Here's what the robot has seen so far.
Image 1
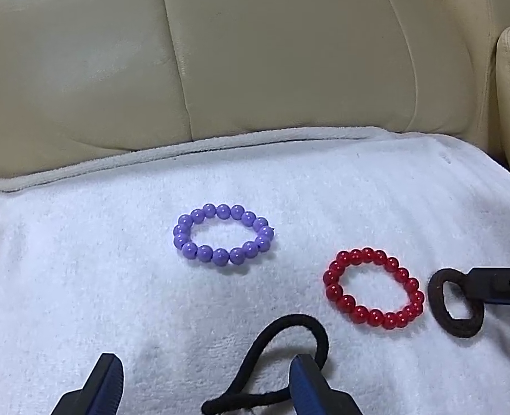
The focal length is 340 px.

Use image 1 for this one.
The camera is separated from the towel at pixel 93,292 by 170 millimeters.
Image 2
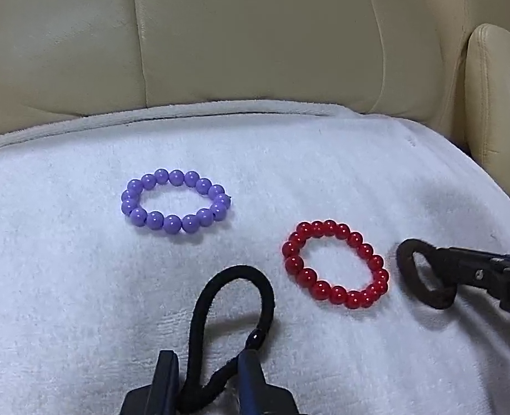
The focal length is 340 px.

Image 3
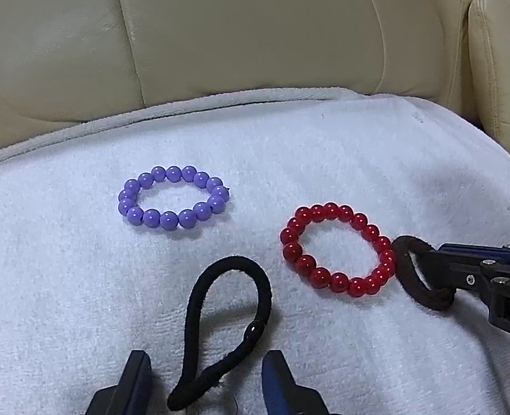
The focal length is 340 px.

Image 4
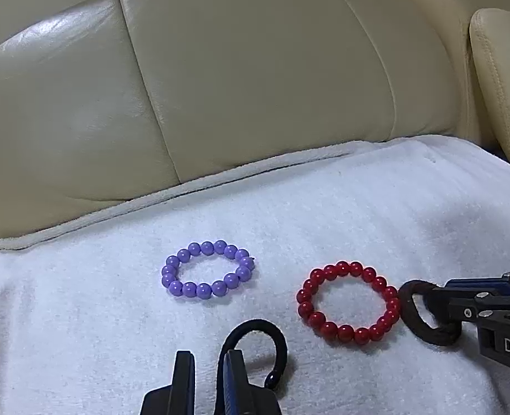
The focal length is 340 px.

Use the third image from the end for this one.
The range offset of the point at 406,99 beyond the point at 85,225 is 244 millimeters.
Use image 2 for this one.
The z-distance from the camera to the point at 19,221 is 162 millimeters.
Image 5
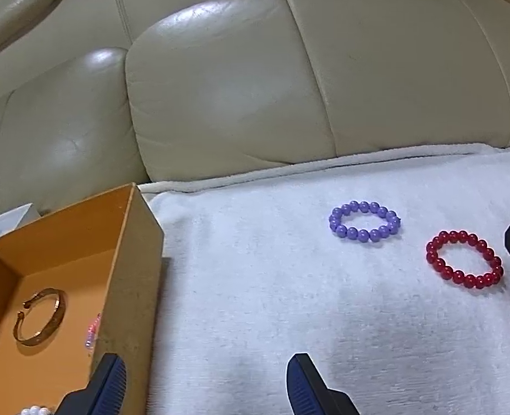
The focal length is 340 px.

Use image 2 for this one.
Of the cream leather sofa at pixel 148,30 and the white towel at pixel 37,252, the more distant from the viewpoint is the cream leather sofa.
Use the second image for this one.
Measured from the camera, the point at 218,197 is 192 millimeters away.
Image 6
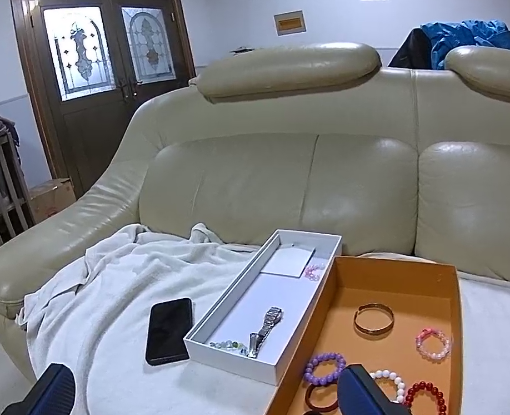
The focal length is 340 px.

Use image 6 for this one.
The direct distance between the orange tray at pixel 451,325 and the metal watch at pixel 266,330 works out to 274 millimeters.
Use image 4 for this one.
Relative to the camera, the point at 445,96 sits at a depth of 441 millimeters.
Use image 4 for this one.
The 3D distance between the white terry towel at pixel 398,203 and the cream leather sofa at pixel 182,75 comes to 226 millimeters.
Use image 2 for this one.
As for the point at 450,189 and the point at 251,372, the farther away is the point at 450,189.
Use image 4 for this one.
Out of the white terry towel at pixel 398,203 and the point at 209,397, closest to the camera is the point at 209,397.
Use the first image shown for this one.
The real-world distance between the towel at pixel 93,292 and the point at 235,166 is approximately 153 millimeters.
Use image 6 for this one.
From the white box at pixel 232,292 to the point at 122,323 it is 198 millimeters.
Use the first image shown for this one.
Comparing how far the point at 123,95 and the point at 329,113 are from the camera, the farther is the point at 329,113.
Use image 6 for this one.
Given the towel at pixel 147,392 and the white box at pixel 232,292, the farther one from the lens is the white box.
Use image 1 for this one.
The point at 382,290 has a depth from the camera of 187 millimeters.
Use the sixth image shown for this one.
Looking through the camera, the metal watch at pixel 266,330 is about 466 millimeters away.
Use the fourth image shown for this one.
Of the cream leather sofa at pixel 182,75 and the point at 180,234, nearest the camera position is the point at 180,234.
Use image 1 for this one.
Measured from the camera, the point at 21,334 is 144 millimeters away.
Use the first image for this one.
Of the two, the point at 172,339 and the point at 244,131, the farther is the point at 244,131.
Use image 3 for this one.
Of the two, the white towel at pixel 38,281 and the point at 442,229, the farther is the point at 442,229.
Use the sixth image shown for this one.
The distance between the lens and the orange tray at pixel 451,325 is 404 millimeters.
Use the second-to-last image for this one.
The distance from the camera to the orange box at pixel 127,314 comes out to 192 millimeters.
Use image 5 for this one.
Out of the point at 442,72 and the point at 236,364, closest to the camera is the point at 236,364.
